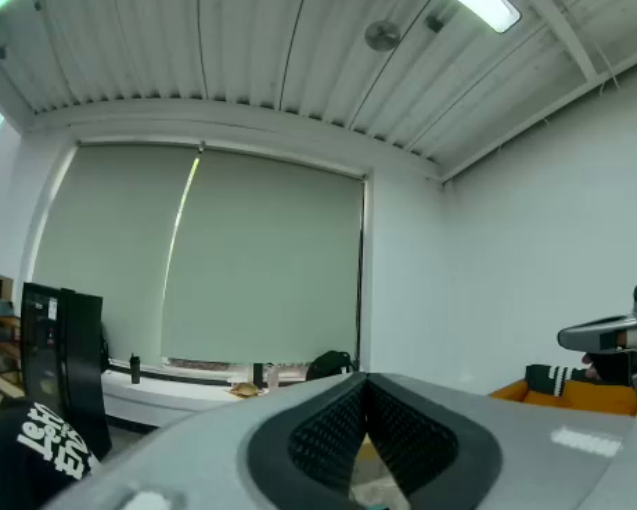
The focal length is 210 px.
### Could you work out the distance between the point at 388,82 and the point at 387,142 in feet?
About 2.4 feet.

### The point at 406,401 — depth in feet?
About 0.2 feet.

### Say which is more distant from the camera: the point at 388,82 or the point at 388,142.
The point at 388,142.

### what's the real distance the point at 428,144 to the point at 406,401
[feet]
About 8.7 feet.

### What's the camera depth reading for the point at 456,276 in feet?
About 6.5 feet.

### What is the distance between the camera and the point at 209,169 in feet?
About 6.3 feet.

